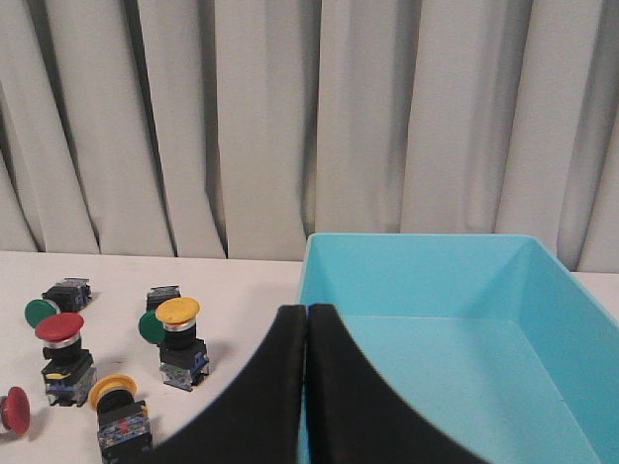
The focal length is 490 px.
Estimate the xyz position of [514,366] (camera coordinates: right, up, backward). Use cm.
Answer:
(19.5, -12.8, -47.2)

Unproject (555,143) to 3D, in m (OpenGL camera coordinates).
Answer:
(0.288, 0.104, -0.578)

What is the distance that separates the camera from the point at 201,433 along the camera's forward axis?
61 mm

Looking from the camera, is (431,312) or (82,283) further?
(82,283)

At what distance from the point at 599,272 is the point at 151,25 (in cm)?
65.3

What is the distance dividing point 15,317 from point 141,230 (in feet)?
0.669

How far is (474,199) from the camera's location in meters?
0.645

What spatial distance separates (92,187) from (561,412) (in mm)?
635

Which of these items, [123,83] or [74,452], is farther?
[123,83]

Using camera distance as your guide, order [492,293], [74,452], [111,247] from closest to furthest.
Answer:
1. [74,452]
2. [492,293]
3. [111,247]

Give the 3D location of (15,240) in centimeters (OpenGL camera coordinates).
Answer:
(-45.3, -1.4, -75.4)

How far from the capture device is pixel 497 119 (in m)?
0.597

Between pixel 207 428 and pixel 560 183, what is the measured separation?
2.058ft

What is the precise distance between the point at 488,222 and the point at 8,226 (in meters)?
0.708

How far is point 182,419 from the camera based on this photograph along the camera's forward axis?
0.426m

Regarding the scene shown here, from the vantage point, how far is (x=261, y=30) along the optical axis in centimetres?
56.0

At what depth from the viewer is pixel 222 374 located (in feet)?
1.579

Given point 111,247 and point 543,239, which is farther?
point 111,247

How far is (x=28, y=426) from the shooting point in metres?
0.403

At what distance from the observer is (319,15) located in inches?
22.42

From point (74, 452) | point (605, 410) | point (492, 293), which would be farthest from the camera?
point (492, 293)

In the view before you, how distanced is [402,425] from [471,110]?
0.565m

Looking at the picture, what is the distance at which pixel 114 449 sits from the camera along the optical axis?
36.1 centimetres
